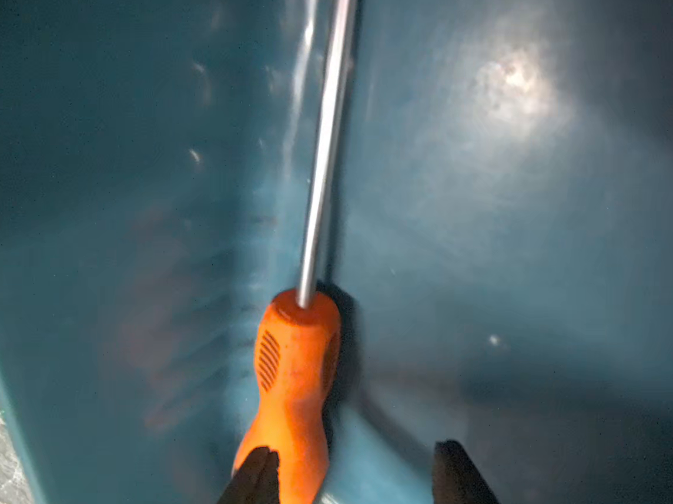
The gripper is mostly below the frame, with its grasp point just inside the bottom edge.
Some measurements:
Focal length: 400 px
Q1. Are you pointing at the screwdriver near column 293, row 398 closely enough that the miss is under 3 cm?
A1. yes

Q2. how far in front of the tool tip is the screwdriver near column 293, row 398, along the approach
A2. 0.016 m

